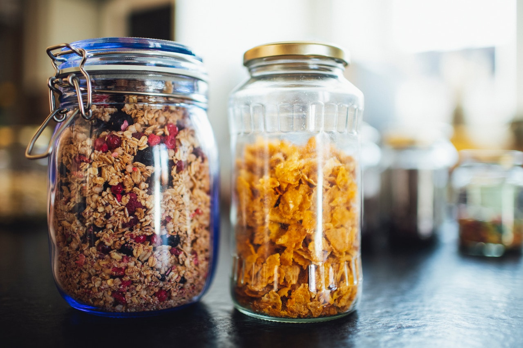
1. What is the longest measurement of the glass jar lid at [132, 57]?
a) 0.09 m
b) 0.06 m
a) 0.09 m
2. What is the length of the clear glass jar at [296, 184] at its widest or tallest, whichever is longer?
a) 0.18 m
b) 0.09 m
c) 0.34 m
a) 0.18 m
3. Along whichever side is longest, how long is the gold metal lid at [296, 50]?
a) 0.04 m
b) 0.06 m
c) 0.10 m
d) 0.03 m
b) 0.06 m
